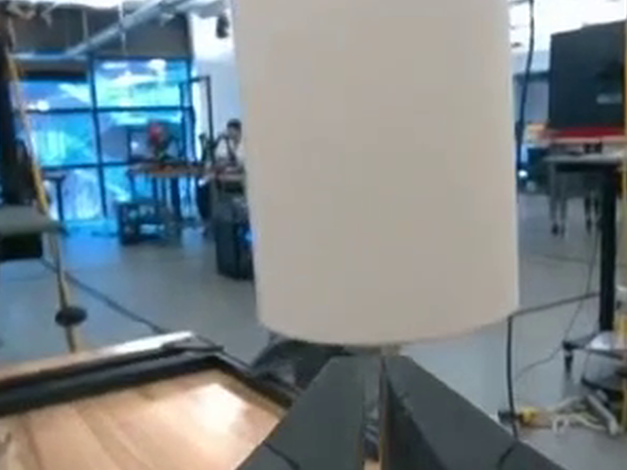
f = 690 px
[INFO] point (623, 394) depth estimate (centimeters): 275.1
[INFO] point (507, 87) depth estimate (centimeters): 36.2
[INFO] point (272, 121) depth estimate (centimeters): 36.3
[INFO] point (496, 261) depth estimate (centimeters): 35.9
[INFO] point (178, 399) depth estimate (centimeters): 74.6
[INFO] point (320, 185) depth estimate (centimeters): 35.0
